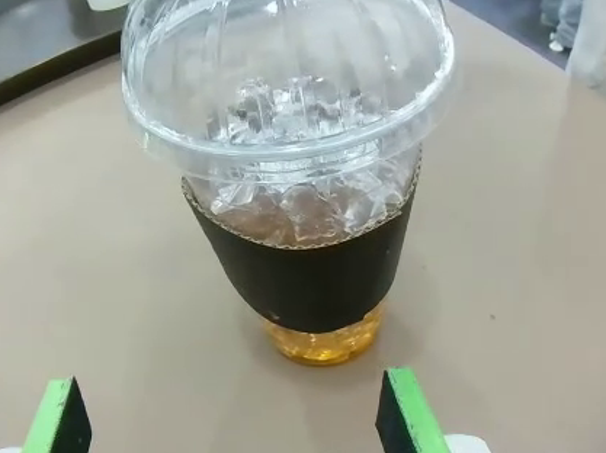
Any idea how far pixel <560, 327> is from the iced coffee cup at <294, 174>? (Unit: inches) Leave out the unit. 7.2
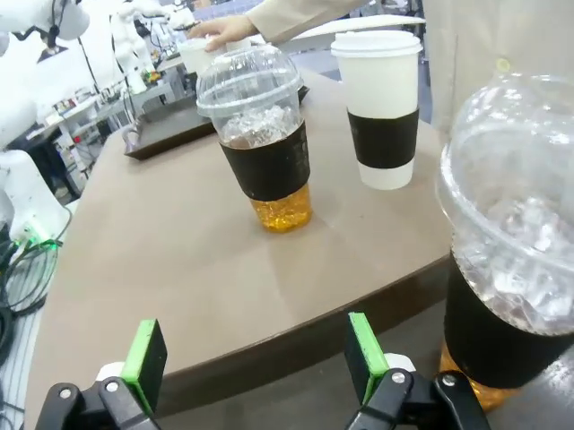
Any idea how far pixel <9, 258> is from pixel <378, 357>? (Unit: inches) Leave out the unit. 33.5
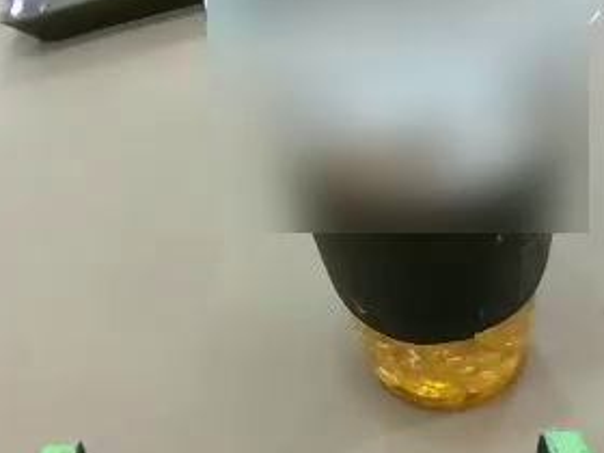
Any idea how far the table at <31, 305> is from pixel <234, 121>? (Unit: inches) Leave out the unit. 5.6
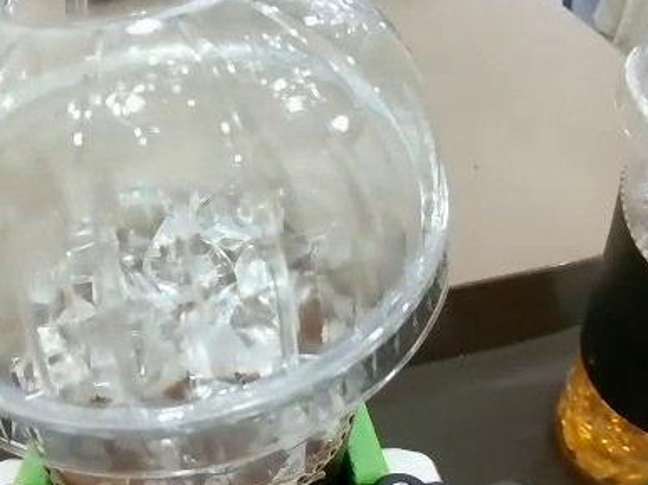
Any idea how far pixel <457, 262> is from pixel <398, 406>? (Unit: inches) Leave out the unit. 3.6
